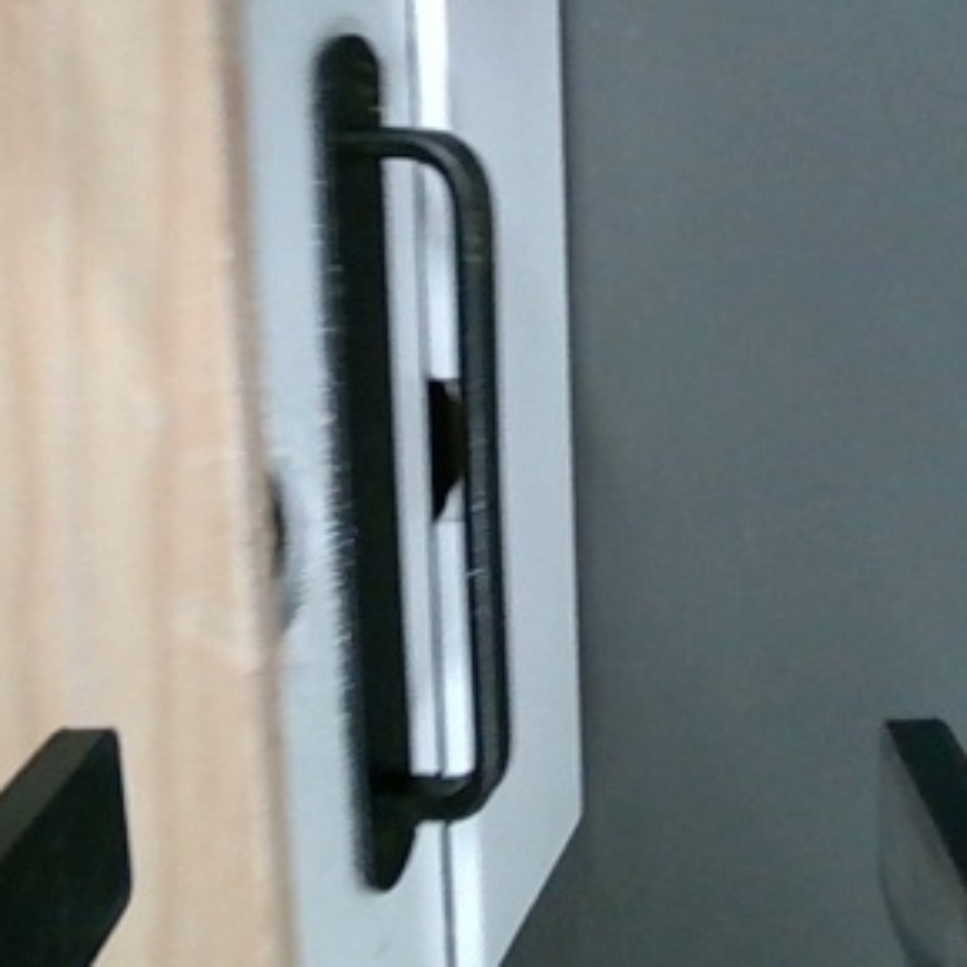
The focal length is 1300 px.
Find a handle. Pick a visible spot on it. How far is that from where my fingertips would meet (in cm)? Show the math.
Where the fingertips would meet: at (507, 809), depth: about 16.4 cm
Handle: at (403, 798), depth: about 31.7 cm
Forward = object depth - fingertip depth = 31.7 - 16.4 = 15.3 cm
Right of the fingertips: about -3.5 cm
Down from the fingertips: about 5.5 cm
Total distance = sqrt(forward^2 + right^2 + down^2) = sqrt(15.3^2 + (-3.5)^2 + 5.5^2) = 16.6 cm
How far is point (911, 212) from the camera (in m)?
0.417
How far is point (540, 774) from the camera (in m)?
0.424
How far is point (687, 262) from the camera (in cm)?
43.9
